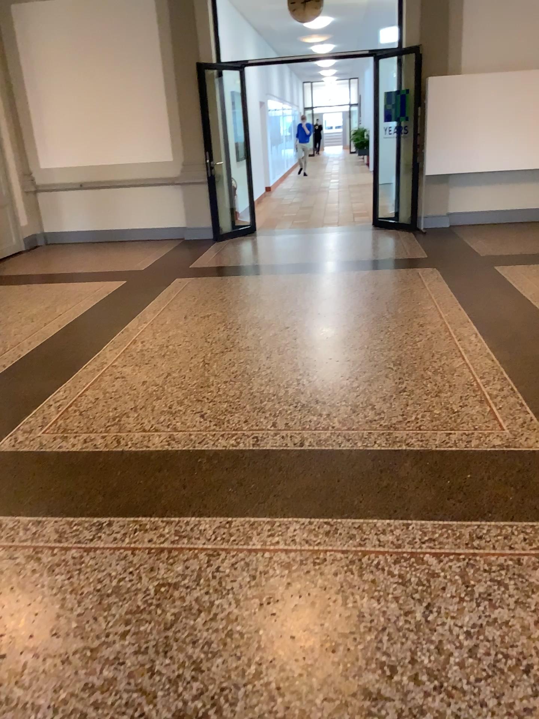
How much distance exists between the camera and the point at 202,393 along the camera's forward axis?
353 centimetres

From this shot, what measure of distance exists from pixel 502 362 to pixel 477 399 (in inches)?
22.2

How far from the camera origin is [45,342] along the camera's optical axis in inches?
182

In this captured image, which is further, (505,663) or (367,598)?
(367,598)

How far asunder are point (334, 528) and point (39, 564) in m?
1.09

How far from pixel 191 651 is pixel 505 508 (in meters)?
1.30

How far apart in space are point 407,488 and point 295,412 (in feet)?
2.90

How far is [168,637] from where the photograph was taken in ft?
5.99

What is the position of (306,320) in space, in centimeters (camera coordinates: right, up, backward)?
(30, 25, -468)

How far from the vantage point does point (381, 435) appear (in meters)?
2.93

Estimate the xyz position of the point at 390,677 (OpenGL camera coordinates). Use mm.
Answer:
(338, -900, -1653)

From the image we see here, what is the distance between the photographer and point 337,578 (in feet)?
6.63

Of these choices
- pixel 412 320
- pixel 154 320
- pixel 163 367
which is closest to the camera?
pixel 163 367

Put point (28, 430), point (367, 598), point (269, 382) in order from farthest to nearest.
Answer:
1. point (269, 382)
2. point (28, 430)
3. point (367, 598)

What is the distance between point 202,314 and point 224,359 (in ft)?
3.44

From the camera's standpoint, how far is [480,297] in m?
4.85

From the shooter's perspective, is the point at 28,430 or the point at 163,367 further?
the point at 163,367

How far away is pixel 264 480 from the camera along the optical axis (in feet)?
8.54

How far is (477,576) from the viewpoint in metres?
1.99

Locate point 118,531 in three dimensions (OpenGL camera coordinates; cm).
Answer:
(-59, -70, -233)

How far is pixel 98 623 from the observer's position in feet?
6.23

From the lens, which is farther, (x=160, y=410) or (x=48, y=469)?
(x=160, y=410)

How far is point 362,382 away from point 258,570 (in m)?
1.68
